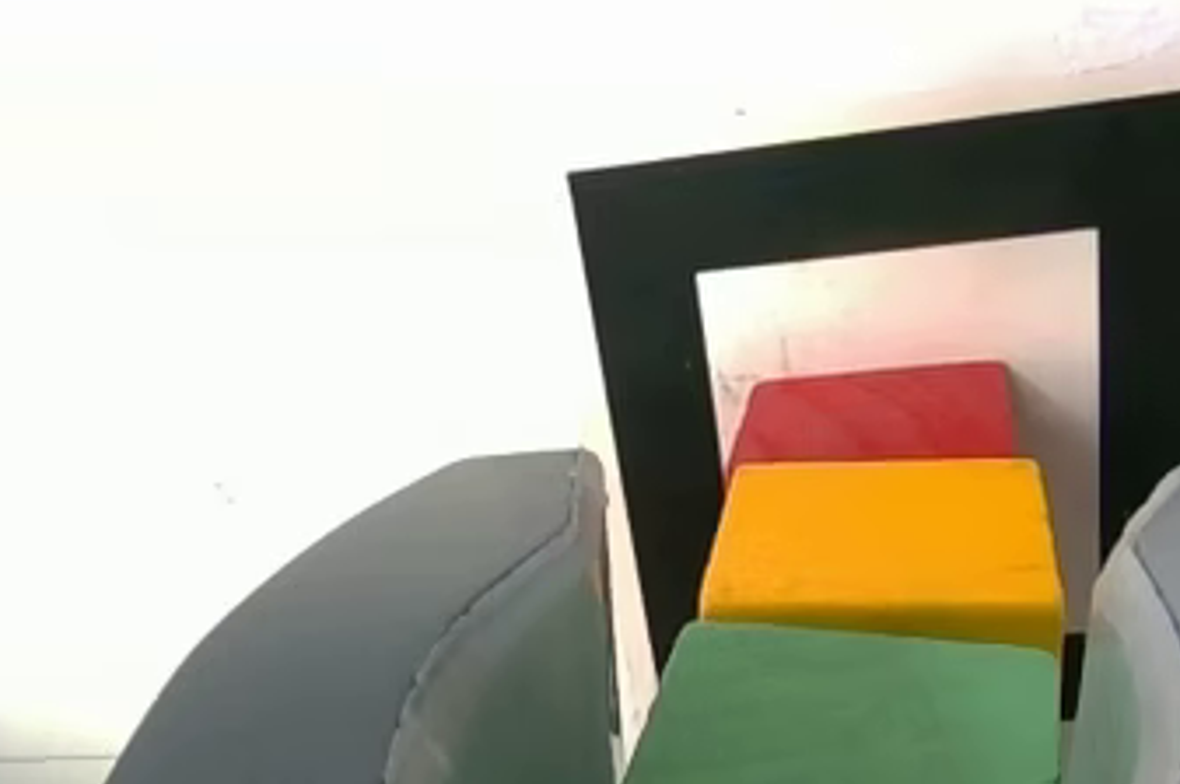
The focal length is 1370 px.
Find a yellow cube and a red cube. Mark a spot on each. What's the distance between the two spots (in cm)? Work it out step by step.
Yellow cube: pixel (936, 551), depth: about 16.3 cm
Red cube: pixel (905, 411), depth: about 21.0 cm
Difference across the image: about 2.4 cm
Depth difference = 21.0 - 16.3 = 4.7 cm
Distance = sqrt(difference across the image^2 + depth difference^2) = sqrt(2.4^2 + 4.7^2) = 5.3 cm
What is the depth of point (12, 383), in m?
0.26
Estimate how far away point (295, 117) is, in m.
0.22
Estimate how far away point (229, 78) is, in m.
0.22
